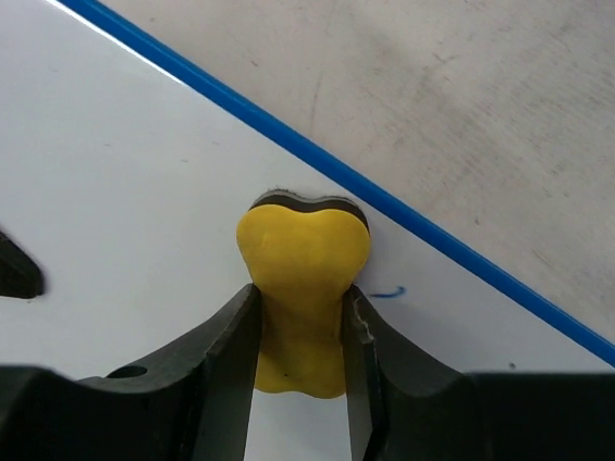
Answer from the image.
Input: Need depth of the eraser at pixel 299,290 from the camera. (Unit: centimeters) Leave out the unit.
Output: 13.4
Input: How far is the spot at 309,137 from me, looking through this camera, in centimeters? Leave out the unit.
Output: 29.4
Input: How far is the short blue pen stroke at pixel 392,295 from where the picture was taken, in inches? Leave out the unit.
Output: 6.0
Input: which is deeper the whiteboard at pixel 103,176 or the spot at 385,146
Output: spot at 385,146
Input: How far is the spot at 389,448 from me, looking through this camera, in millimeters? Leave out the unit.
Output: 66
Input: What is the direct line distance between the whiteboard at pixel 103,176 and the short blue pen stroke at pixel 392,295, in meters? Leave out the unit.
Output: 0.108
